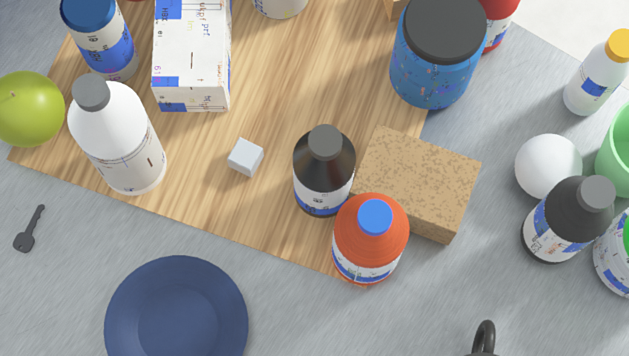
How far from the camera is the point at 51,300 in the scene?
0.922 meters

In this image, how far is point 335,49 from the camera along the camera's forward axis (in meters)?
1.000

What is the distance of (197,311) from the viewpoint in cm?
91.5

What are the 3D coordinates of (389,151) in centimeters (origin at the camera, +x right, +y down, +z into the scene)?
(7.4, -2.6, 90.6)

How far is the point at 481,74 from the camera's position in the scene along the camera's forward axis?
99.6 cm

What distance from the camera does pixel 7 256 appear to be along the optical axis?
0.934 meters

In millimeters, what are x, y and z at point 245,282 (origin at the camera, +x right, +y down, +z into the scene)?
(-70, 105, 928)

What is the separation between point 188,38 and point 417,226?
0.970 feet

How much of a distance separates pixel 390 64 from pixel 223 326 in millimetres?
322

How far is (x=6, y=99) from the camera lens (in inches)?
35.58

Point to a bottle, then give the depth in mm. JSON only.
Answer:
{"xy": [323, 170], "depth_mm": 822}

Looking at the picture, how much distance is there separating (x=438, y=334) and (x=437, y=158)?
6.87 inches

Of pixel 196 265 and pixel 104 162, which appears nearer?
pixel 104 162

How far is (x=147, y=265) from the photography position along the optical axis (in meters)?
0.917

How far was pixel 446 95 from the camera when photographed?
0.939m

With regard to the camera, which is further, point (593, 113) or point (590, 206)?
point (593, 113)

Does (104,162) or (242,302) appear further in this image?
(242,302)

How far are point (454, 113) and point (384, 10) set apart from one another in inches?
5.50
